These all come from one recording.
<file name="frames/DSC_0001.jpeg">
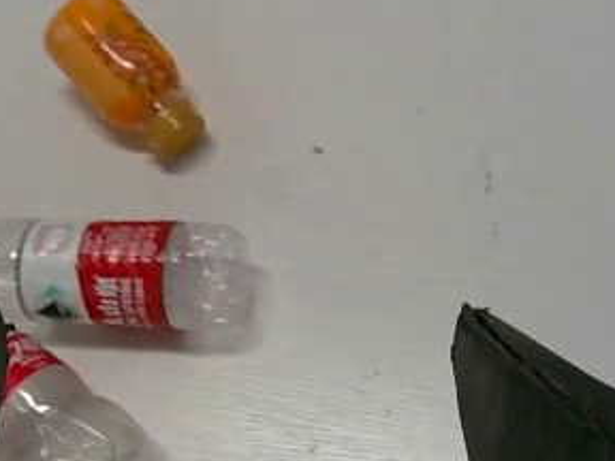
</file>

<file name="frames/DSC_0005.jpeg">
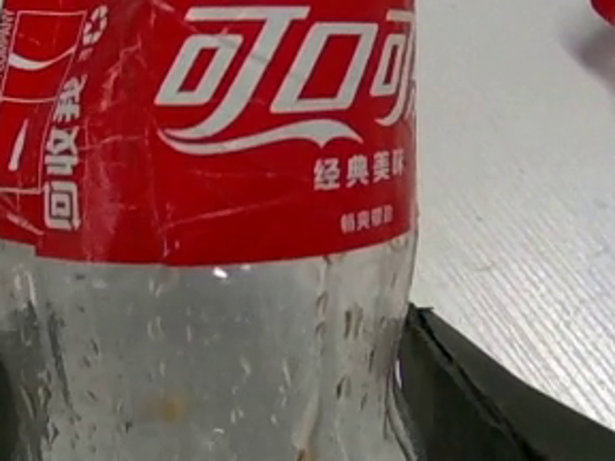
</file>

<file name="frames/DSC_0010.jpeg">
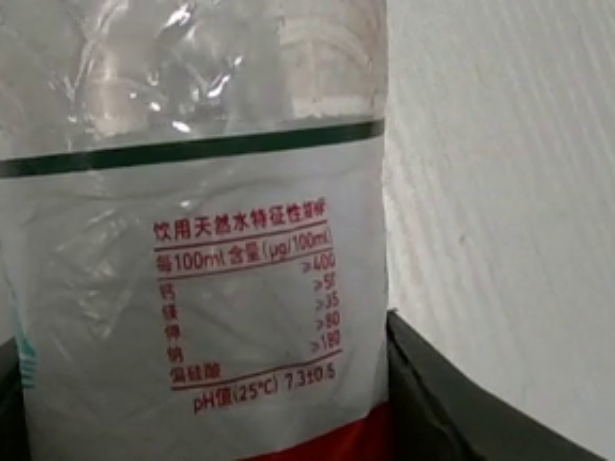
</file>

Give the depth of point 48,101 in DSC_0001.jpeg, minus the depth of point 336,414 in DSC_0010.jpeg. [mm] 502 mm
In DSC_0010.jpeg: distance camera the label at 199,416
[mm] 101 mm
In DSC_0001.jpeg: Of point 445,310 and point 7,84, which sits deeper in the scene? point 7,84
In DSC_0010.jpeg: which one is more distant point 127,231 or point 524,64 point 524,64
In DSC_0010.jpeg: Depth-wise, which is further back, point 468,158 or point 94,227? point 468,158
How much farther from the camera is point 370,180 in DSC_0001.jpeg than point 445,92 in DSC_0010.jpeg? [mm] 321 mm
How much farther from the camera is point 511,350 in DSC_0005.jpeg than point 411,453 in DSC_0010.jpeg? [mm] 198 mm
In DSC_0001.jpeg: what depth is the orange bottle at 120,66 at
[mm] 536 mm
